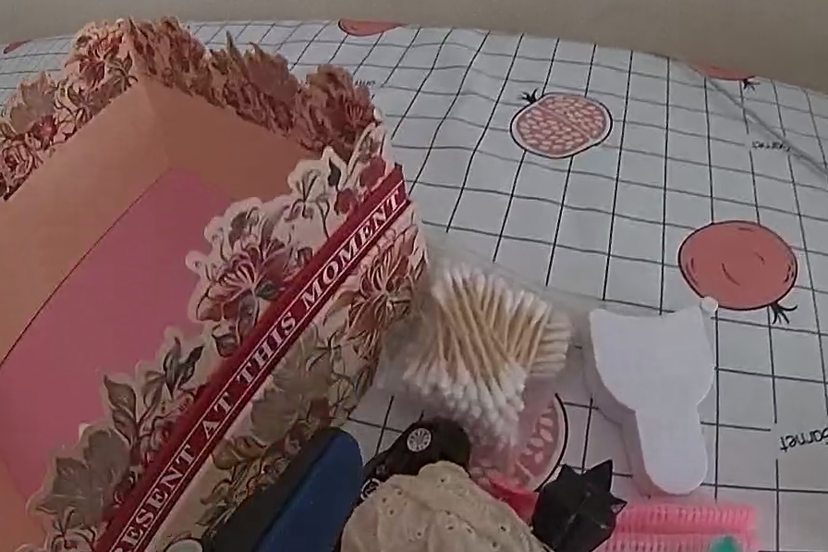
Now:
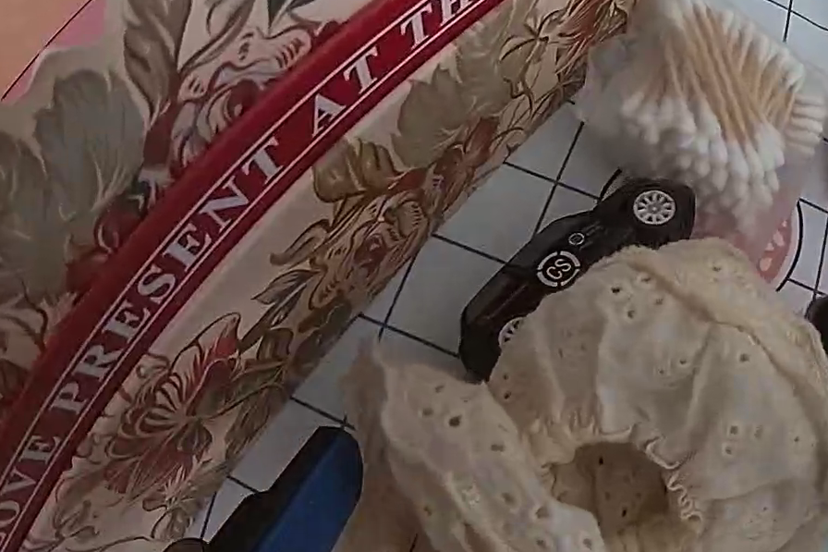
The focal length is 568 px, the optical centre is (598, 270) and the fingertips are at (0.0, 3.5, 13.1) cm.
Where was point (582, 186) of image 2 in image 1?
[399, 427]
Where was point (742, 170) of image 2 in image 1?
[489, 403]
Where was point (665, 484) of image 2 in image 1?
out of view
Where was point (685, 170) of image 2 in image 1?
[453, 409]
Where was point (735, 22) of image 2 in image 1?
[487, 285]
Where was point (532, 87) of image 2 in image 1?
[344, 372]
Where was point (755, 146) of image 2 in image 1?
[498, 382]
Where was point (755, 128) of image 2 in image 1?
[500, 368]
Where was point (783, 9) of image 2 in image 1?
[548, 245]
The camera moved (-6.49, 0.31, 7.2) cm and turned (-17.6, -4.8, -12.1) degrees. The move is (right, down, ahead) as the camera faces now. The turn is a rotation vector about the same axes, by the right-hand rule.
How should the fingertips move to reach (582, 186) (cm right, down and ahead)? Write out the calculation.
In image 1: (399, 427)
Lens distortion: too large to triangulate
Depth by eye ≈ 16.8 cm
Right of the camera = (x − centre x) × depth ÷ focal length = (582 − 598) × 16.8 ÷ 568 = -0.5 cm
Down from the camera = (y − centre y) × depth ÷ focal length = (186 − 270) × 16.8 ÷ 568 = -2.5 cm
Offset = (right, down, depth) − fingertips = (-0.5, -2.5, 16.8) − (0.0, 3.5, 13.1) = (-0.5, -6.0, 3.7) cm
Between the fingers? no
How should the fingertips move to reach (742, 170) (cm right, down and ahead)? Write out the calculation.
In image 1: (489, 403)
Lens distortion: small
Corrected for the turn = (489, 403) rotated by (17.6, 4.8, 12.1) degrees = (533, 207)
Shift in x = 533 − 742 = -209 px
Pixels from centre = 533 − 598 = -65 px
Depth = (focal length × move right − pixels from centre × move ahead) ÷ shift = (568 × (-6.49) − (-65) × 7.2) ÷ (-209) = (-3686.32 − (-468)) ÷ (-209) = -3218.32 ÷ (-209) = 15.4 cm
Right of the camera = (x − centre x) × depth ÷ focal length = (742 − 598) × 15.4 ÷ 568 = 3.9 cm
Down from the camera = (y − centre y) × depth ÷ focal length = (170 − 270) × 15.4 ÷ 568 = -2.7 cm
Offset = (right, down, depth) − fingertips = (3.9, -2.7, 15.4) − (0.0, 3.5, 13.1) = (3.9, -6.2, 2.3) cm
Between the fingers? no
